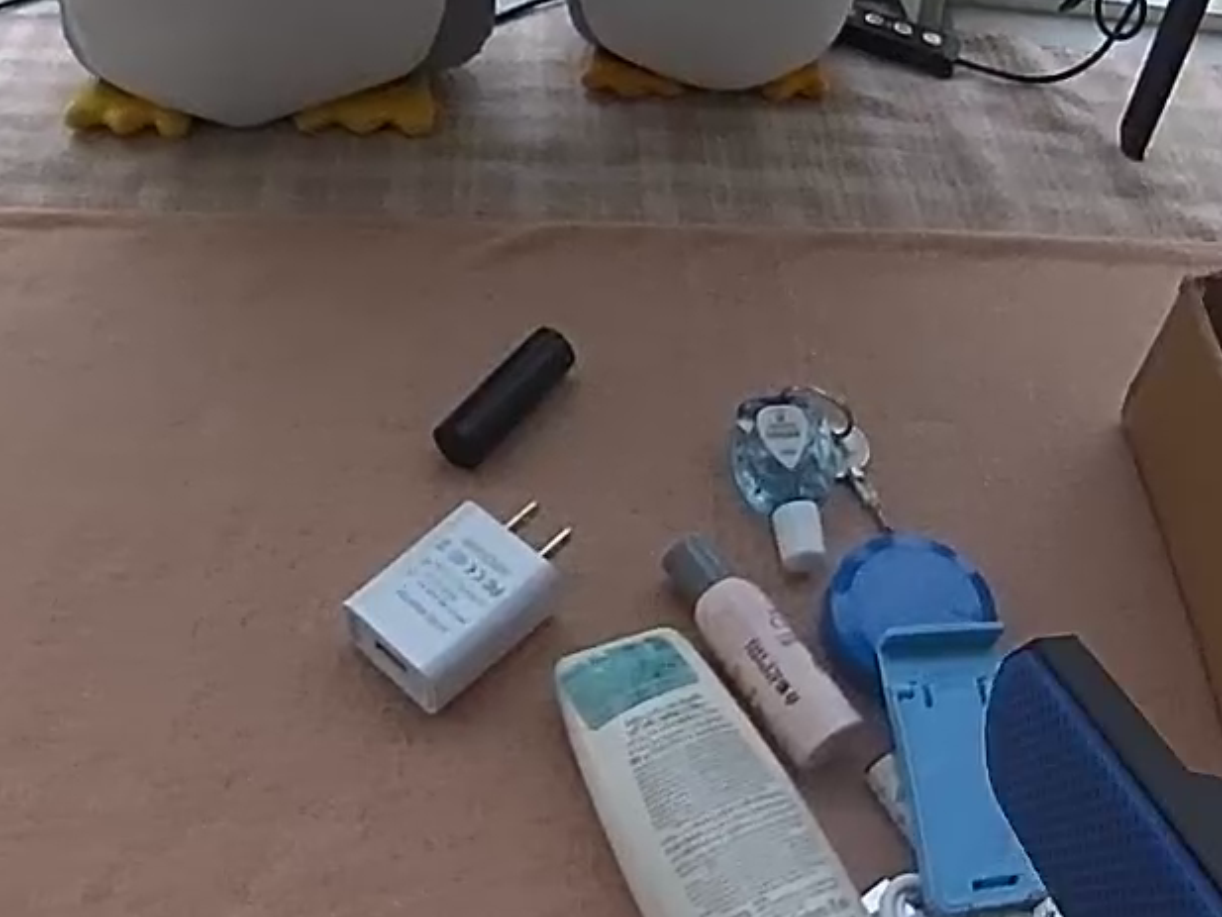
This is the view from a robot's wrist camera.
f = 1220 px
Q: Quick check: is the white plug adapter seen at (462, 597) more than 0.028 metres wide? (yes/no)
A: yes
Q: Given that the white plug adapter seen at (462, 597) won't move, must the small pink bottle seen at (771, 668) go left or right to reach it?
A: left
